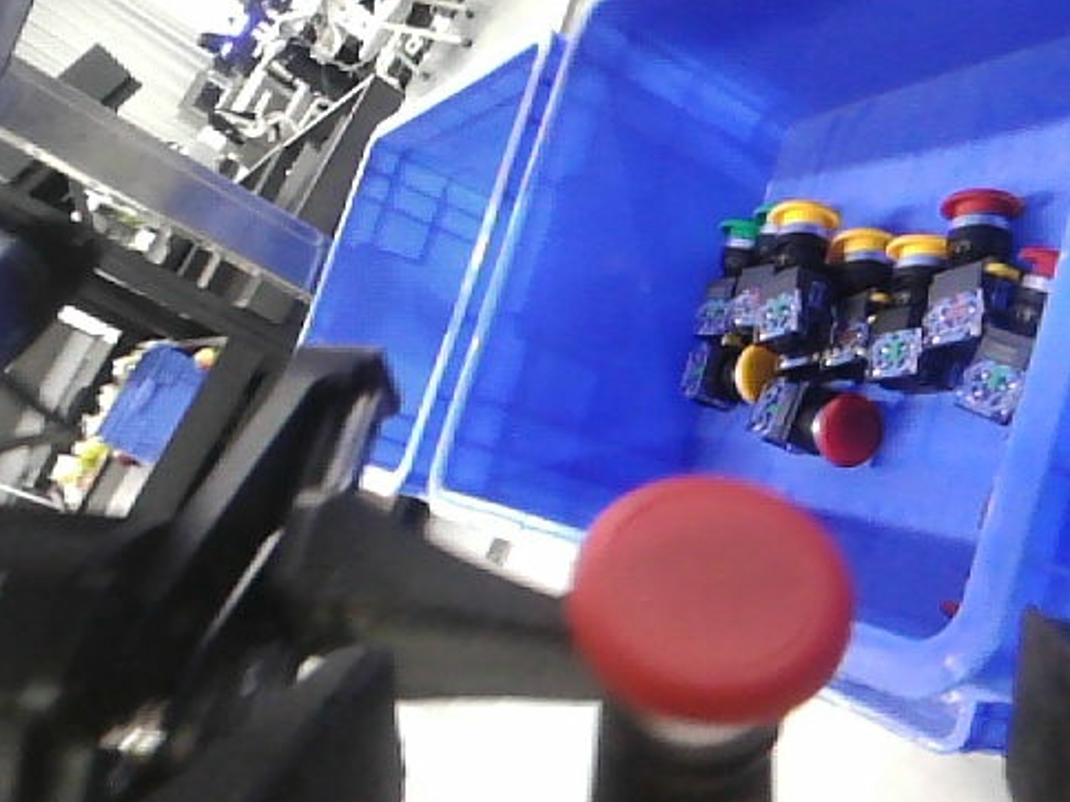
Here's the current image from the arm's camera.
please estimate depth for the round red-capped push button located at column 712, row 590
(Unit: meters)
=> It's 0.142 meters away.
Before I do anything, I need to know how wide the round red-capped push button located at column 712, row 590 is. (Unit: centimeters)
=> Somewhere near 3.6 centimeters.
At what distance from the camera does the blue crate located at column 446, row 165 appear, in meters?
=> 1.043 meters, roughly.
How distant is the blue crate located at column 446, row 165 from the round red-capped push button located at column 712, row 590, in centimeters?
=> It's about 96.6 centimeters.
